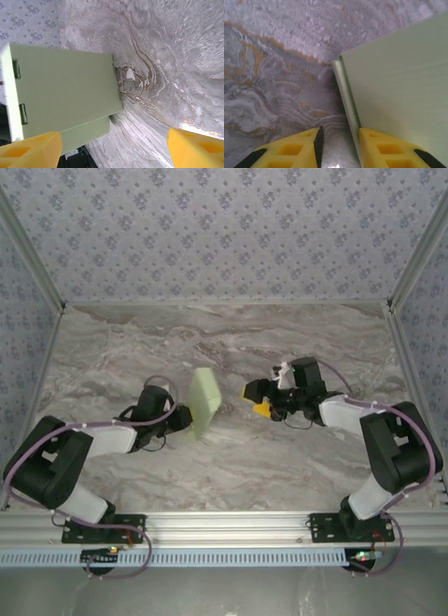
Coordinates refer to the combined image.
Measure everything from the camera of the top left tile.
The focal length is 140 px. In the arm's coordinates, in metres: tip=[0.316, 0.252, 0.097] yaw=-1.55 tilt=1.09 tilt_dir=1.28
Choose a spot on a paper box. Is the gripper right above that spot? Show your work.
Paper box: pixel (66, 91)
Going straight down, the gripper lands at: (188, 112)
Offset right in the image ≈ -0.099 m
Offset up in the image ≈ 0.015 m
Image right, in the arm's axes = (cos(yaw), sin(yaw)) = (cos(-1.55), sin(-1.55)) = (0.021, -1.000)
Image up, in the arm's axes = (-sin(yaw), cos(yaw)) = (1.000, 0.021)
Move = offset right · image right + offset up · image up = -0.099 · (0.021, -1.000) + 0.015 · (1.000, 0.021) = (0.013, 0.099) m
Goal = tip + move = (0.316, 0.252) + (0.013, 0.099) = (0.329, 0.351) m
Distance to move = √(0.013² + 0.099²) = 0.100 m
Lined up (within 0.02 m)? 0.100 ≥ 0.02, so no
